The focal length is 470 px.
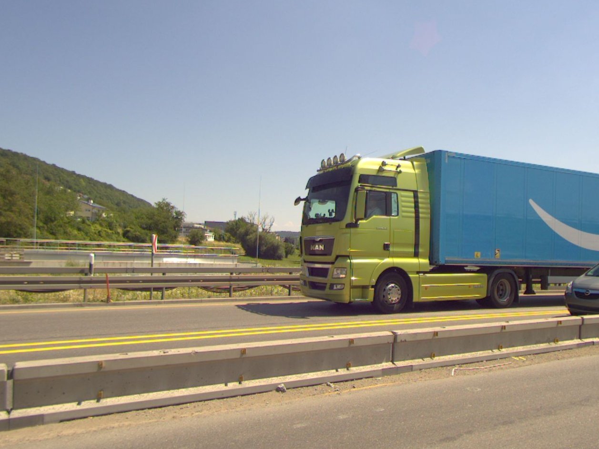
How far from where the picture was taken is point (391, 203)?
11880mm

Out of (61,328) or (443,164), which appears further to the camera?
(443,164)

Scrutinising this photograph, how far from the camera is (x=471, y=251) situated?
1264 cm

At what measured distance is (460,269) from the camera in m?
13.1

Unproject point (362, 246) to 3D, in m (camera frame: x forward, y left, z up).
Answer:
(11.08, -1.49, -0.50)

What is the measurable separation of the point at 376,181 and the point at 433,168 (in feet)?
6.01

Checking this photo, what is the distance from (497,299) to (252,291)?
7.71 m

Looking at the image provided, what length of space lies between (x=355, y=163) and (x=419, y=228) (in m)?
2.25

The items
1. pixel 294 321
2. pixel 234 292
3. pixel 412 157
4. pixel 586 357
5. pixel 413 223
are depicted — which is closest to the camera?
pixel 586 357

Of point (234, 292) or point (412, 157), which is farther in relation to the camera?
point (234, 292)

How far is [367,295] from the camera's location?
11065 millimetres

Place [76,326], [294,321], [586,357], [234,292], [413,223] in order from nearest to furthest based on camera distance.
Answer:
[586,357] < [76,326] < [294,321] < [413,223] < [234,292]

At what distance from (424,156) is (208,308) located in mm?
6599

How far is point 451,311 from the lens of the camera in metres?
11.4

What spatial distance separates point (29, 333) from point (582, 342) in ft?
29.4

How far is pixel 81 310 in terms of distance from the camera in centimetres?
997

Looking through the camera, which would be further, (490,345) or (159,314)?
(159,314)

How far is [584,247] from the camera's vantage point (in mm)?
14693

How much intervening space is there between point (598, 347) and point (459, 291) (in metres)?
5.04

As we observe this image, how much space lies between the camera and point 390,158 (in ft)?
38.3

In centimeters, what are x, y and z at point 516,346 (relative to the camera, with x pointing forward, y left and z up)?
(679, -318, -172)

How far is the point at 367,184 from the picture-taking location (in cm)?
1121

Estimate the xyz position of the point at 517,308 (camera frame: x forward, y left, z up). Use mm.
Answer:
(12153, -5712, -2120)
